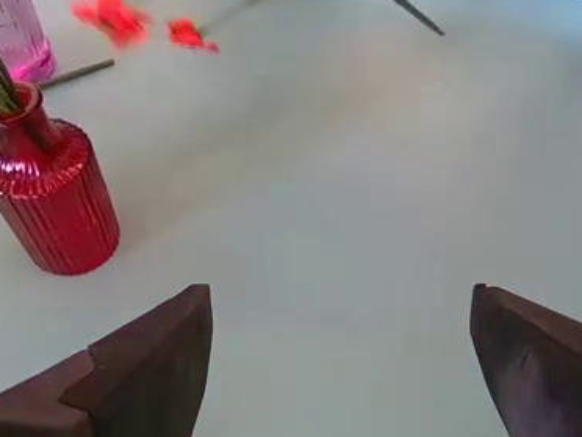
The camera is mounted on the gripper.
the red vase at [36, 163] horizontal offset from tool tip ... 14.6 cm left
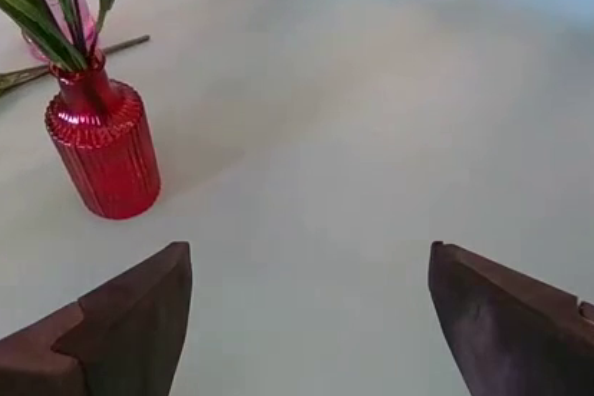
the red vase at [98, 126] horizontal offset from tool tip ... 11.4 cm left
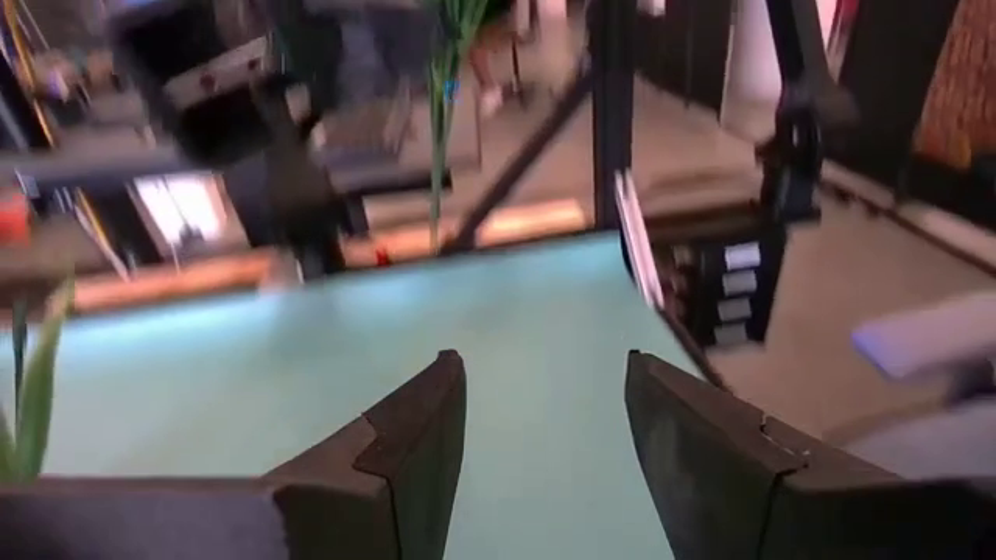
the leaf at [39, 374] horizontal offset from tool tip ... 18.4 cm left
